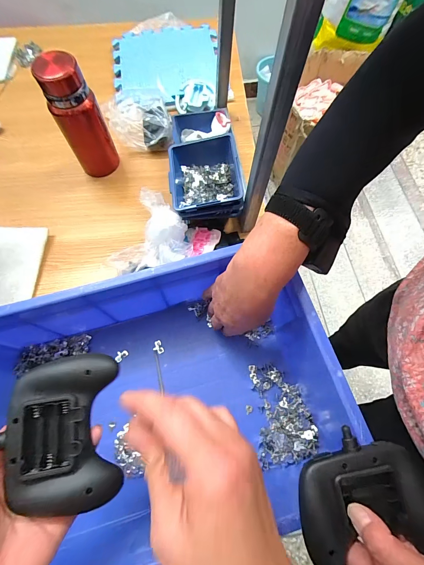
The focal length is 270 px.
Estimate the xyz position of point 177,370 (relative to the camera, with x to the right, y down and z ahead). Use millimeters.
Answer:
(-59, 149, 463)

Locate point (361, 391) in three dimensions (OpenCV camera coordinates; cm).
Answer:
(65.2, 47.7, 120.0)

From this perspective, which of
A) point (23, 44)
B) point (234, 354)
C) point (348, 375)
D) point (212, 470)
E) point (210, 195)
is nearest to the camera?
point (212, 470)

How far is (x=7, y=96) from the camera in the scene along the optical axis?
69.7 centimetres

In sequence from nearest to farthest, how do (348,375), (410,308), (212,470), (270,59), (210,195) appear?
(212,470), (410,308), (210,195), (348,375), (270,59)

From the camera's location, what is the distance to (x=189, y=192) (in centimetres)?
52.6

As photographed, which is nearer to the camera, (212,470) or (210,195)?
(212,470)

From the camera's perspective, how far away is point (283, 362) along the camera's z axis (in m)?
0.459

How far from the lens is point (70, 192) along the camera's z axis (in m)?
0.608

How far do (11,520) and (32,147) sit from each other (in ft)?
2.345

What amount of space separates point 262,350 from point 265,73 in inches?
68.47

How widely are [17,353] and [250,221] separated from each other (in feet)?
1.522

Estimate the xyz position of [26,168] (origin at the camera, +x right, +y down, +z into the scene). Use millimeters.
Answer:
(-429, -264, 634)

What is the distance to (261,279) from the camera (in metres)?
0.292

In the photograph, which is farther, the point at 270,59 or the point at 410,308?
the point at 270,59

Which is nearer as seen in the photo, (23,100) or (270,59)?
(23,100)

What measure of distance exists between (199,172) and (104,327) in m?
0.344

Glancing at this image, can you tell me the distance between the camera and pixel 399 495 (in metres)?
0.243

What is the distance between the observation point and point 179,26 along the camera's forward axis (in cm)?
79.2

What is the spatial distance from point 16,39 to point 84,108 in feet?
1.865

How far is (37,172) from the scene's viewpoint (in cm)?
62.9

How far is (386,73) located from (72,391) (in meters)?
0.406

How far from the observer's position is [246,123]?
0.688 meters
